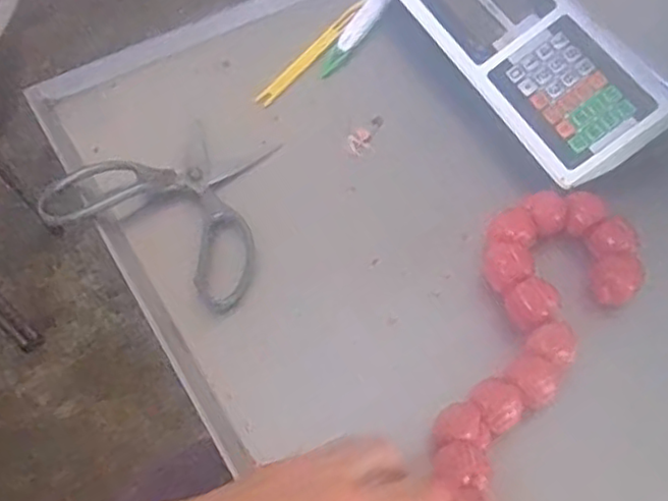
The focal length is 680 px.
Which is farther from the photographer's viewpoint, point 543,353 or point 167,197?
point 167,197

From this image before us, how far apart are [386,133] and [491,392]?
0.877 feet

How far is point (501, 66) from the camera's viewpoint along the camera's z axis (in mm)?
606

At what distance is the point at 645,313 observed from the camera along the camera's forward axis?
22.29 inches

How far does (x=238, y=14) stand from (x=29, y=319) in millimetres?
876

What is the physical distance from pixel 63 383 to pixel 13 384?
0.09m

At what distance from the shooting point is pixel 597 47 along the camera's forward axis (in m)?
0.58

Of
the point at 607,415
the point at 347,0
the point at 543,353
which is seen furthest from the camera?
the point at 347,0

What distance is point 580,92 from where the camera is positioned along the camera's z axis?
57.5cm

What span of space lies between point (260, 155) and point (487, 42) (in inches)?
9.13

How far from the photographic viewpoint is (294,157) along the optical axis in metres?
0.61

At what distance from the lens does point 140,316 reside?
1.33 metres

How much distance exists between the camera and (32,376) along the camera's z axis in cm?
129.0

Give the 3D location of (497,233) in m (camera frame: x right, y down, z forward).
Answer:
(0.131, -0.013, 0.538)

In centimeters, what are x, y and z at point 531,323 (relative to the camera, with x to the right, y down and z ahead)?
(15.0, 5.5, 50.7)

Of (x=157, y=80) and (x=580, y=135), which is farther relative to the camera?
(x=157, y=80)

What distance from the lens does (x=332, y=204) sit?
592mm

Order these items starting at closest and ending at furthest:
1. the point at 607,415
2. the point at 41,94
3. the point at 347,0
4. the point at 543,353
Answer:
the point at 543,353 < the point at 607,415 < the point at 41,94 < the point at 347,0

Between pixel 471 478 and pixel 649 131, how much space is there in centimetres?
32.4

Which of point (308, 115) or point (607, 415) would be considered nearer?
point (607, 415)

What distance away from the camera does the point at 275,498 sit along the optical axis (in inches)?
13.37

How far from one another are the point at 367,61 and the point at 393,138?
95 mm

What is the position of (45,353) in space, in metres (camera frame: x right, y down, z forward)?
(-0.548, 0.197, 1.302)
